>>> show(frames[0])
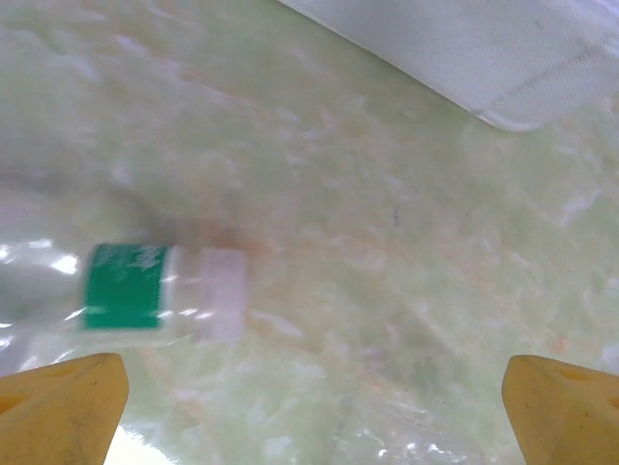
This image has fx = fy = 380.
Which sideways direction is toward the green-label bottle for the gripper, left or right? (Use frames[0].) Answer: left
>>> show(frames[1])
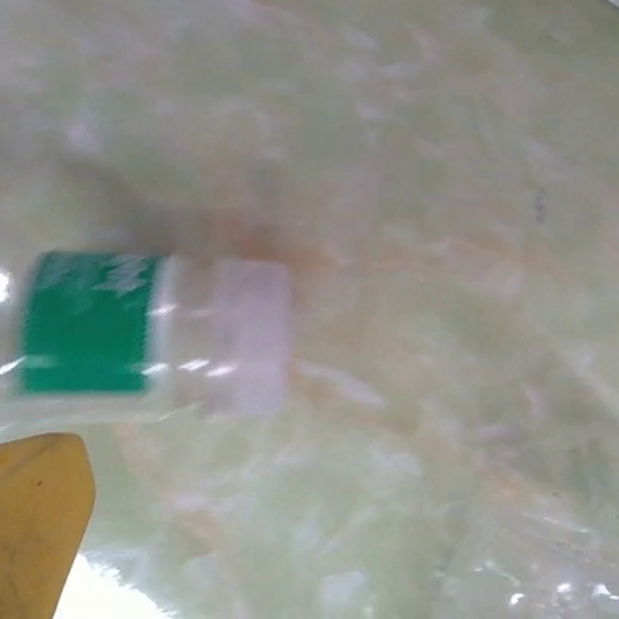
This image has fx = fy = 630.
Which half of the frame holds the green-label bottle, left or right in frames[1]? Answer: left
